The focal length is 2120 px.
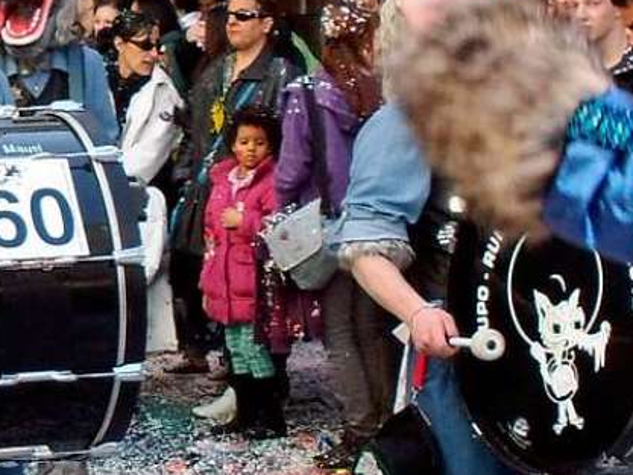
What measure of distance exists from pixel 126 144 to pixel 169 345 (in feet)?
3.35

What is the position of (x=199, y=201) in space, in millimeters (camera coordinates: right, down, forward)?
(-519, -162, 9402)

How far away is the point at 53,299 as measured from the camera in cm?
410

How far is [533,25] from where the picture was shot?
7.21 feet

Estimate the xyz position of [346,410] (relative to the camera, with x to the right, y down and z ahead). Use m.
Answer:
(0.11, 0.63, 7.73)

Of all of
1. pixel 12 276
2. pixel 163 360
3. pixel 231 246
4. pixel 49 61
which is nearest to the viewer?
pixel 12 276

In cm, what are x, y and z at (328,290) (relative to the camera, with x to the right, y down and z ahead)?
(4, 20, 781)

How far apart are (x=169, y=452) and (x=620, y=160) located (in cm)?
622

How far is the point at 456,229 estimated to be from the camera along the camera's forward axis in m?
4.43

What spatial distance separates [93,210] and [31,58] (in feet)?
9.93

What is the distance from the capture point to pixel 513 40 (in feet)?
7.14

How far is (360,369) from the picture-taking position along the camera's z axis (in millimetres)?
7721

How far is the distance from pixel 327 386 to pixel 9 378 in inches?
220

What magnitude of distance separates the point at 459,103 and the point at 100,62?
16.8 feet

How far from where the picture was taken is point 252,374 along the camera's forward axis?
8451mm

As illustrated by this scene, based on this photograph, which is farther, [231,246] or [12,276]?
[231,246]

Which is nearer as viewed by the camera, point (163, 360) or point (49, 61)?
point (49, 61)

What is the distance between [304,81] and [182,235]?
1.63m

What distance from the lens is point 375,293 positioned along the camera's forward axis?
14.3 feet

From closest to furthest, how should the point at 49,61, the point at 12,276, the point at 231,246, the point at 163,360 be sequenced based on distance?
the point at 12,276
the point at 49,61
the point at 231,246
the point at 163,360

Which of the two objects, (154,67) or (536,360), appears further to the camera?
(154,67)

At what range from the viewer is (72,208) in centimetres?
416

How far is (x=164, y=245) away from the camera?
964 cm
